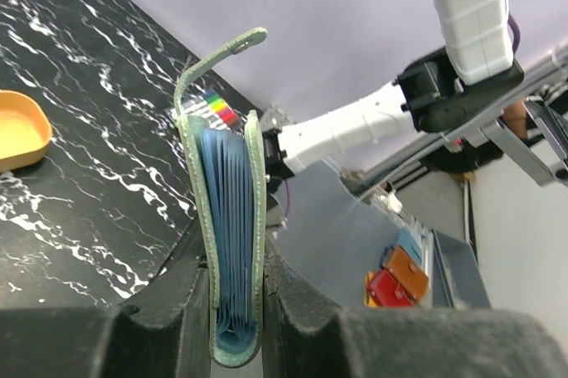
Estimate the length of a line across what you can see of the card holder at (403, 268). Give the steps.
True span ≈ 11.3 cm
Opposite edges: (389, 253), (425, 294)
Span in the image = √((425 − 389)² + (294 − 253)²) = 55 px
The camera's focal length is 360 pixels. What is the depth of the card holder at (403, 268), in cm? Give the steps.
Distance from the camera = focal length × true span / span in the image = 360 × 11.3 / 55 = 74.0 cm
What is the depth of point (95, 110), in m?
0.604
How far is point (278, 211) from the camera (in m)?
0.706
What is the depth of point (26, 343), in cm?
3.1
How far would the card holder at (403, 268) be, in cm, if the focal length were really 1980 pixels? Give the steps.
Distance from the camera = focal length × true span / span in the image = 1980 × 11.3 / 55 = 406.8 cm
